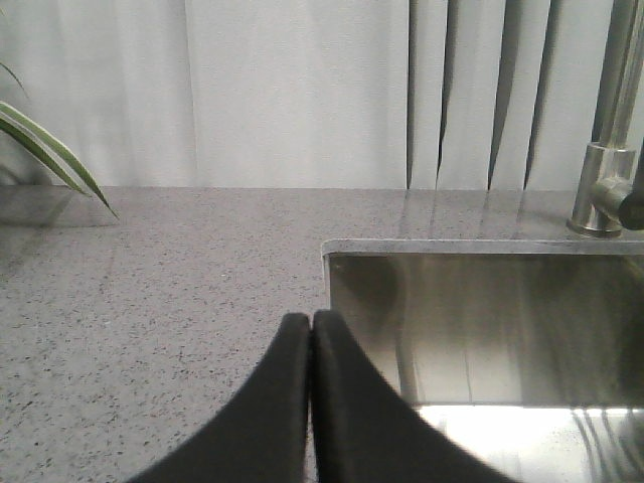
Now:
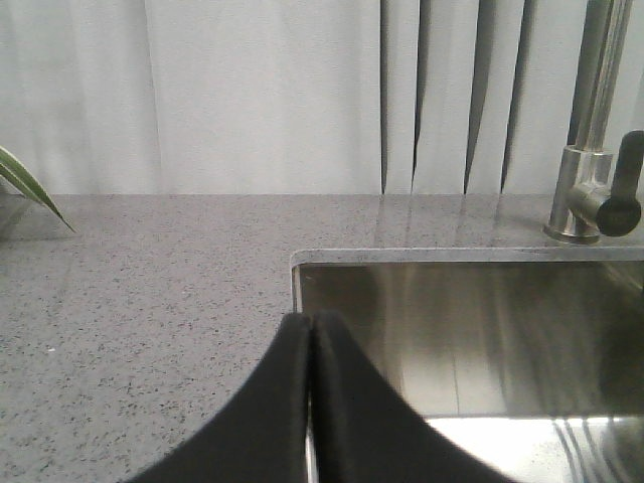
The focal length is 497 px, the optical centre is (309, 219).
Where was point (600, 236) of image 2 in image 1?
[622, 231]
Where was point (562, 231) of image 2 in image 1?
[585, 226]
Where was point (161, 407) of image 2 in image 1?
[210, 373]
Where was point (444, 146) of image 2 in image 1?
[469, 143]
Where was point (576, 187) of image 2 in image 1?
[598, 182]
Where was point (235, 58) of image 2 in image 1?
[269, 57]
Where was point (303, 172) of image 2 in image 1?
[331, 167]
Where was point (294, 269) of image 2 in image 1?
[324, 257]
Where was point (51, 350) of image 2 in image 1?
[107, 323]
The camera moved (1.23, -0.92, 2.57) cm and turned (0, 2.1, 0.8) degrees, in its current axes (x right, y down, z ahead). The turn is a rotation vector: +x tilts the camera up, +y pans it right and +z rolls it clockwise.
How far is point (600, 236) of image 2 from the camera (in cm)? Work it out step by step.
Same point in image 1: (622, 231)
Lens distortion: small
Corrected for the turn = (622, 231) rotated by (0, -2.1, -0.8) degrees = (597, 227)
Shift in y = 227 − 236 = -9 px, too small to triangulate
Depth by eye ≈ 52.9 cm
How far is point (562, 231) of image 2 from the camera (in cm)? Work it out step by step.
Same point in image 1: (585, 226)
Lens distortion: small
Corrected for the turn = (585, 226) rotated by (0, -2.1, -0.8) degrees = (562, 222)
Shift in y = 222 − 231 = -9 px, too small to triangulate
Depth by eye ≈ 51.4 cm
